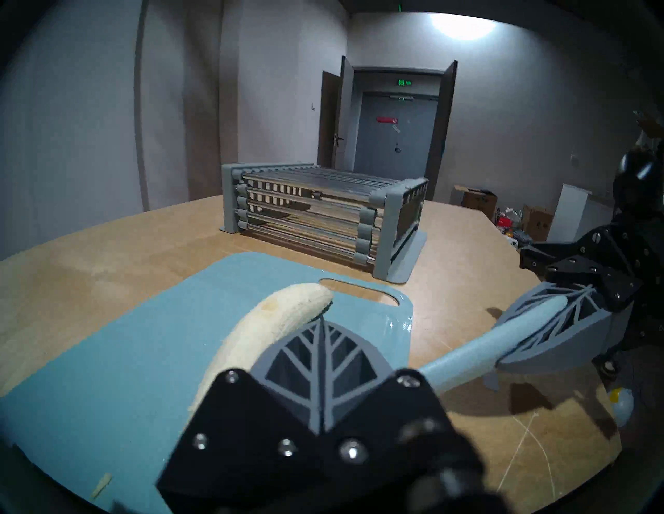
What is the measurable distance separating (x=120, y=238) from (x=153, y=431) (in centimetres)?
28.7

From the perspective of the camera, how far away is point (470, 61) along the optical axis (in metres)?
3.001

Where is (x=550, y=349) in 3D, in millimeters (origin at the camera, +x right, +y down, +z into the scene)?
(92, 39, 87)

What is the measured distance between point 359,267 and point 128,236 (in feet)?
0.975

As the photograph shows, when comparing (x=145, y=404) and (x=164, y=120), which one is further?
(x=164, y=120)

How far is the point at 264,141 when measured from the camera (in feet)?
6.811

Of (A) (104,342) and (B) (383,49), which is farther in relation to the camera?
(B) (383,49)

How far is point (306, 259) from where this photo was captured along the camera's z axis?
287 mm

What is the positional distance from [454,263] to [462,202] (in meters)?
3.283

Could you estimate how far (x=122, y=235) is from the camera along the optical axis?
11.82 inches

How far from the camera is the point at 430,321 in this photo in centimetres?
20.0

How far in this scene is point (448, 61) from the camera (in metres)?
3.117

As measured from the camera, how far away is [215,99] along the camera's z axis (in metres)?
1.720

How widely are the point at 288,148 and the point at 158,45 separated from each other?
56.23 inches

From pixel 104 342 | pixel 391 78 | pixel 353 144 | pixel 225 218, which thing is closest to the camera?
pixel 104 342

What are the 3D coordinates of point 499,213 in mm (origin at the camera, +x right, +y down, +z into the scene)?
(2275, -554, 3084)

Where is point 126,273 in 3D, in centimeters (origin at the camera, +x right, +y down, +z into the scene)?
(-19.1, 1.7, 22.0)

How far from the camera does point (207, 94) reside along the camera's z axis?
165.2cm

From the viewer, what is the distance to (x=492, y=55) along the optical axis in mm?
2845

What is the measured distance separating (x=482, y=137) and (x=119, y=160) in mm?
4121

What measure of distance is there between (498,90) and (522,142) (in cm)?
80.0

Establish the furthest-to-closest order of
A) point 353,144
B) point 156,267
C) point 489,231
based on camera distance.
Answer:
point 353,144 → point 489,231 → point 156,267

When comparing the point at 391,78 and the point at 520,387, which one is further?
the point at 391,78
